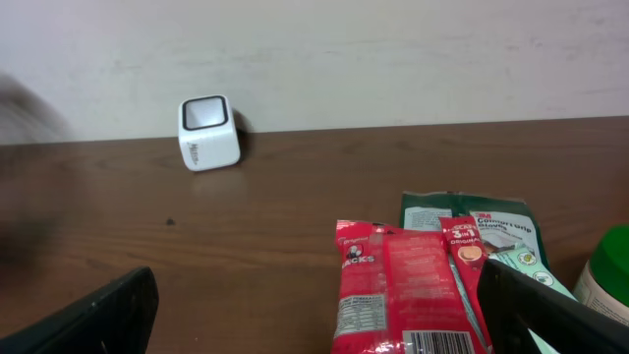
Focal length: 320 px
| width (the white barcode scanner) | 3.4 inches |
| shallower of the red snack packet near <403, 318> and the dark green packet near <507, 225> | the red snack packet |
